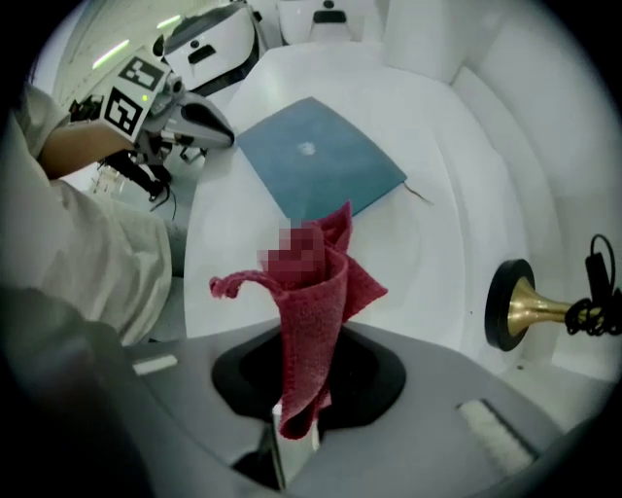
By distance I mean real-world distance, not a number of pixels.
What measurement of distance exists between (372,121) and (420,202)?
0.480 ft

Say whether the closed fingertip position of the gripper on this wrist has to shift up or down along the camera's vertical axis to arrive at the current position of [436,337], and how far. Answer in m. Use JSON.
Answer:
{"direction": "down", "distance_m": 0.070}

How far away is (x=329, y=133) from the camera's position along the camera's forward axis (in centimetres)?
17.0

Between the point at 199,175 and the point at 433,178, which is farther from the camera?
the point at 199,175

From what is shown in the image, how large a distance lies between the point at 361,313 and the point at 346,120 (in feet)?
0.857

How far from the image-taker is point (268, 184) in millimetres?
170

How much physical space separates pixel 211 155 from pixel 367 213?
26.1cm

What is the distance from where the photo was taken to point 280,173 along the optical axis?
170 mm

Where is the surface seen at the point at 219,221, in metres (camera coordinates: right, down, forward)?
(-0.129, -0.035, 0.180)

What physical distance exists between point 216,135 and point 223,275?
0.650ft

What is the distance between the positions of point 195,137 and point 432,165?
0.335m

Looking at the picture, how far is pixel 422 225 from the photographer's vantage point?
0.520ft

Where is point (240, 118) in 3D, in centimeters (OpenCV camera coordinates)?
(-12.9, -22.6, 19.4)

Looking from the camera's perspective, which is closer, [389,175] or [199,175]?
[389,175]

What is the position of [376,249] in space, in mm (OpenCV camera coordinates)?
(72, 3, 161)

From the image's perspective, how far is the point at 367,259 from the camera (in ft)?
0.529

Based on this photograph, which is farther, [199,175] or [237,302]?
[199,175]

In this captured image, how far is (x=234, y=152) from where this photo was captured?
0.186 metres

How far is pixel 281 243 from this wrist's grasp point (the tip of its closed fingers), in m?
0.091

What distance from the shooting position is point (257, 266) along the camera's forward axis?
0.560ft

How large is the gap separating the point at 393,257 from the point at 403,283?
34 millimetres

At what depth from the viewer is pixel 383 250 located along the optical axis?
161mm

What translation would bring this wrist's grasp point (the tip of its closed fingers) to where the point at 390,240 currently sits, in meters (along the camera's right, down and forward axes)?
(0.096, -0.060, 0.054)

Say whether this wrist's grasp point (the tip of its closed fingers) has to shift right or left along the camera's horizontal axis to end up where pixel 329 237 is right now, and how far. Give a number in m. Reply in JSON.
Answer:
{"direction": "right", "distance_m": 0.021}

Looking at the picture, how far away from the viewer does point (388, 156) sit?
0.554 feet
